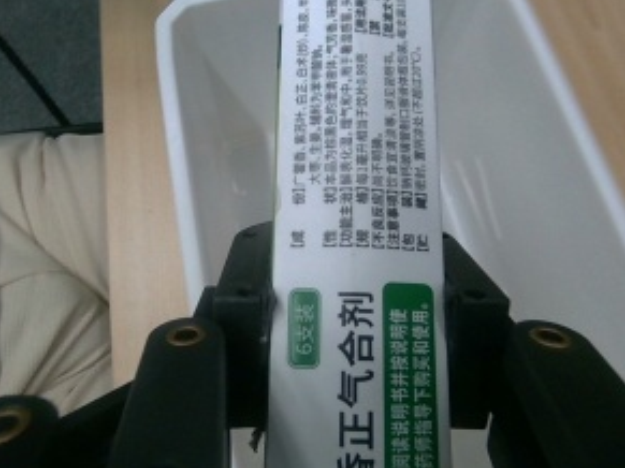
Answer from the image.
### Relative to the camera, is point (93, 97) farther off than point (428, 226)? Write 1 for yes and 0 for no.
1

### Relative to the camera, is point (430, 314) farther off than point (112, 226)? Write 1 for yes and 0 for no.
0

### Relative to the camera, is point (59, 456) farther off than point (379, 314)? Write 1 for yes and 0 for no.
0

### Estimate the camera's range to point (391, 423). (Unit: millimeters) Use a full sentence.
In this image, the depth of point (391, 423) is roughly 74 mm.

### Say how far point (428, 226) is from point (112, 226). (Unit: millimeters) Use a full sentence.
The 3D distance between point (428, 226) and point (112, 226) comes to 286 mm.

